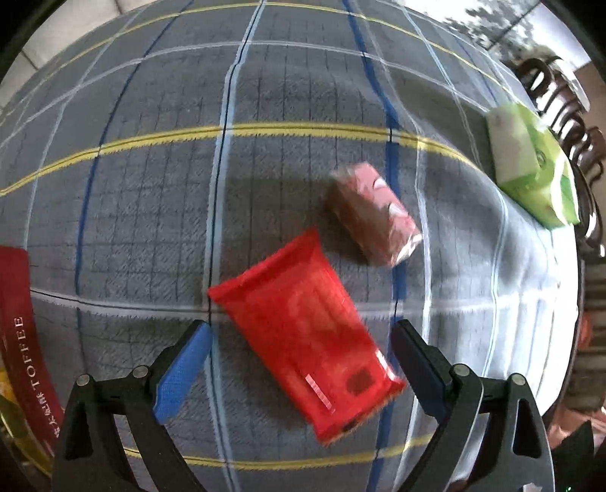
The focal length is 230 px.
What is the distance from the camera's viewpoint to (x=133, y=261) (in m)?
0.107

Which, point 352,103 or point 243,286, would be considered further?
point 352,103

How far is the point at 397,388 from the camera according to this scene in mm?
111

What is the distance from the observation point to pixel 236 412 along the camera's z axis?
10.7 centimetres

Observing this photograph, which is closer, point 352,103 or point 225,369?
point 225,369

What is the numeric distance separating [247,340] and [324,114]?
137 mm

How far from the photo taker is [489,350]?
0.430 ft

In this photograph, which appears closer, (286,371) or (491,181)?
(286,371)

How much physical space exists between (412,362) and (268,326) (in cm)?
6.6

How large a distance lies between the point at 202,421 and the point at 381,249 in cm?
13.8

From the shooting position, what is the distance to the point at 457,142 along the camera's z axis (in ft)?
0.476

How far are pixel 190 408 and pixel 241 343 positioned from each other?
56mm

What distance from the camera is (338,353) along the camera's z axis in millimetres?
105

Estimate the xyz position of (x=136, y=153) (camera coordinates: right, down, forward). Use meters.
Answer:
(-0.107, -0.067, 0.112)

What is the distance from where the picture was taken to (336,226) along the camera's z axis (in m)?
0.123

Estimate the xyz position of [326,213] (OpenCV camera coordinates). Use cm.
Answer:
(1.3, -2.3, 12.3)

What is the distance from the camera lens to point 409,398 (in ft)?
0.392
